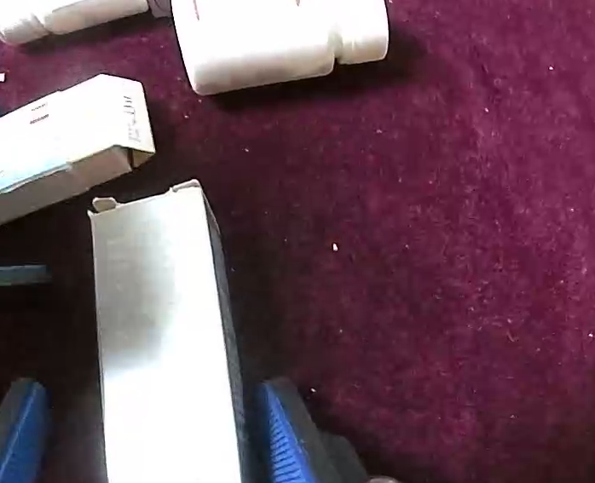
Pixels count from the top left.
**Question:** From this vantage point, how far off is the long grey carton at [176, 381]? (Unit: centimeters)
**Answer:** 10.9 cm

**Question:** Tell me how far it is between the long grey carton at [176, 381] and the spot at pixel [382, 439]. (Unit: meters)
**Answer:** 0.061 m

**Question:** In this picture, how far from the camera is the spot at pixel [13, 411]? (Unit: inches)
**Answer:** 3.5 in

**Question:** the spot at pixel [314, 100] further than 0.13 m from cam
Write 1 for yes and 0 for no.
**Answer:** 1

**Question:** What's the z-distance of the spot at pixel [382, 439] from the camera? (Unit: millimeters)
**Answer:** 135 mm

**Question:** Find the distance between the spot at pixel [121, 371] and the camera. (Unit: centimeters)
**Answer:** 11.0 cm

